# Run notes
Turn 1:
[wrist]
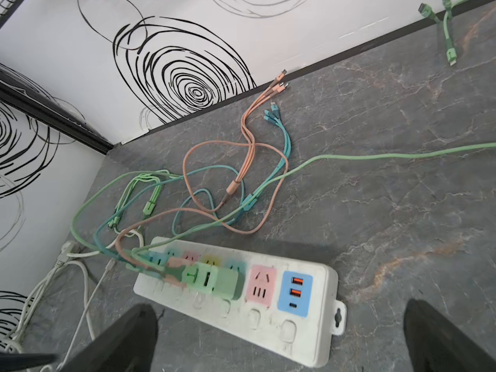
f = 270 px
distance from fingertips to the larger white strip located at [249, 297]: 8 inches
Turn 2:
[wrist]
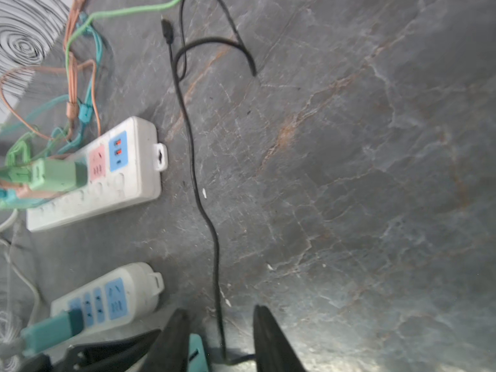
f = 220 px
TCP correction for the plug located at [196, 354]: 1 inch left; 4 inches down
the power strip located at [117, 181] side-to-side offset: 4 inches left
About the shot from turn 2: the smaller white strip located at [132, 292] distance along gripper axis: 3 inches
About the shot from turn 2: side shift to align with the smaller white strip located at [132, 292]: 3 inches left
